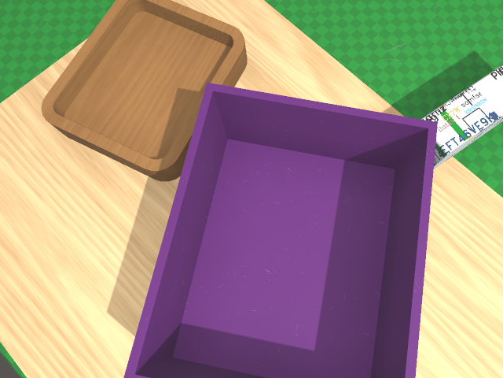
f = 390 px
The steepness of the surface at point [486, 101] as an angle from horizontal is 0 deg.
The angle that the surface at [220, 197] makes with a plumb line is 90 deg.
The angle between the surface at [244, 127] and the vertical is 0 deg.
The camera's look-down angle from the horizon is 73 deg.
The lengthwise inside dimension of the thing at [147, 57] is 0.12 m.
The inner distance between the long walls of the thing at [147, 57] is 0.10 m.
